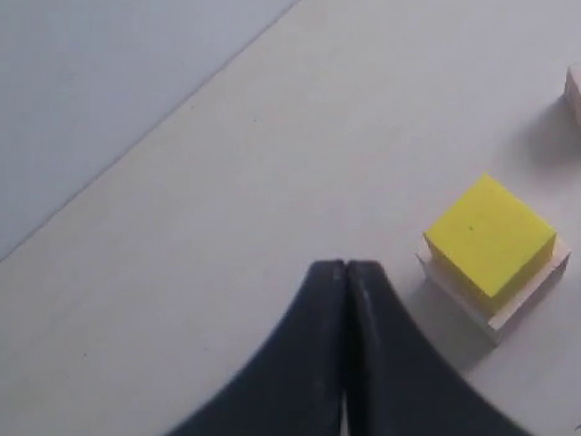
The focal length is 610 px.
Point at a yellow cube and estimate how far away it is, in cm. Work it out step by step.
Position in the image: (492, 240)
Endpoints: (454, 205), (528, 278)
Size in pixels = sqrt((528 - 454)^2 + (278 - 205)^2) = 104 px
Real size: about 6.8 cm
Distance from the camera = focal length * real size / size in pixels = 610 * 6.8 / 104 = 39.9 cm
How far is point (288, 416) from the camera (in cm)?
6.8
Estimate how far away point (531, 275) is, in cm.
42.3
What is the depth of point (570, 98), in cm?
55.0
